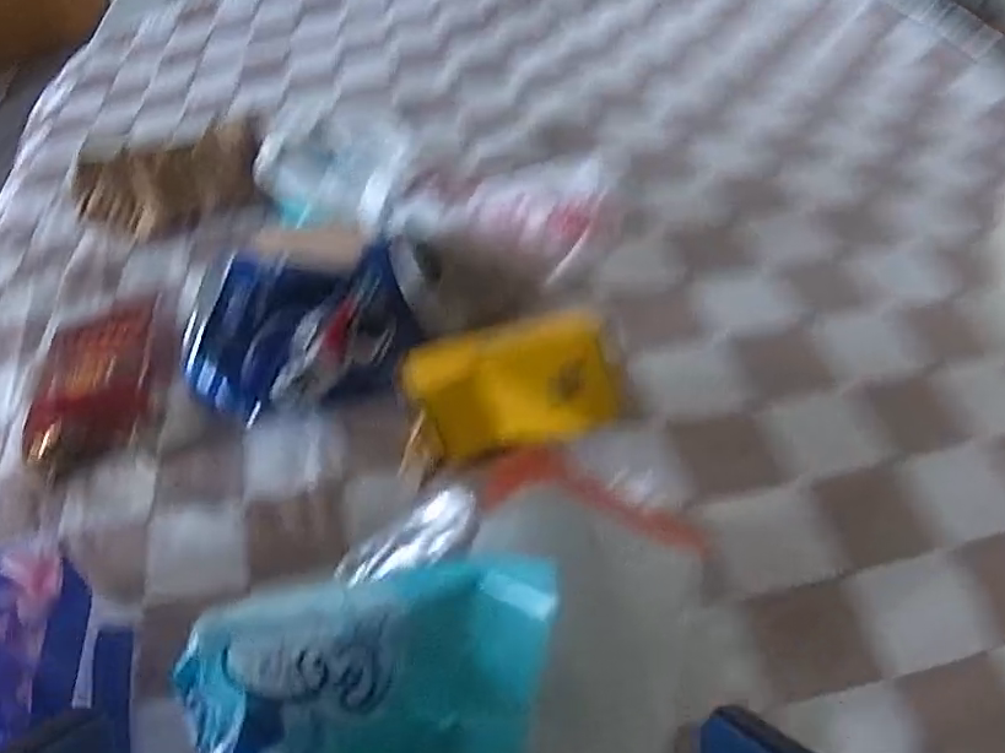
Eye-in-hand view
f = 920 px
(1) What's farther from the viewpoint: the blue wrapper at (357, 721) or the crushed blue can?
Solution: The crushed blue can.
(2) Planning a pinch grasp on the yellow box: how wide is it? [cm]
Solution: 3 cm.
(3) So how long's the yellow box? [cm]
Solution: 5 cm.
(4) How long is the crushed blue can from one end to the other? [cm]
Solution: 9 cm.
